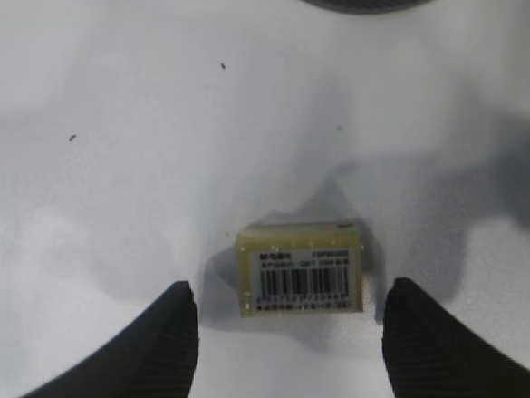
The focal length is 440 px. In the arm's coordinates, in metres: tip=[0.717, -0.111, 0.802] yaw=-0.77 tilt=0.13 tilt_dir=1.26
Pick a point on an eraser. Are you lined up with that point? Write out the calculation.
Eraser: at (301, 276)
Where the gripper would land: (287, 292)
Error right in the image ~ 0.004 m
Error up in the image ~ 0.009 m
Image right, in the arm's axes = (cos(yaw), sin(yaw)) = (cos(-0.77), sin(-0.77)) = (0.718, -0.696)
Image up, in the arm's axes = (-sin(yaw), cos(yaw)) = (0.696, 0.718)
Move = error right * image right + error up * image up = 0.004 * (0.718, -0.696) + 0.009 * (0.696, 0.718) = (0.009, 0.004) m
New position = tip + move = (0.717, -0.111) + (0.009, 0.004) = (0.726, -0.107) m
Length of the move = sqrt(0.009**2 + 0.004**2) = 0.010 m
Lined up (within 0.02 m)? 0.010 < 0.02, so yes
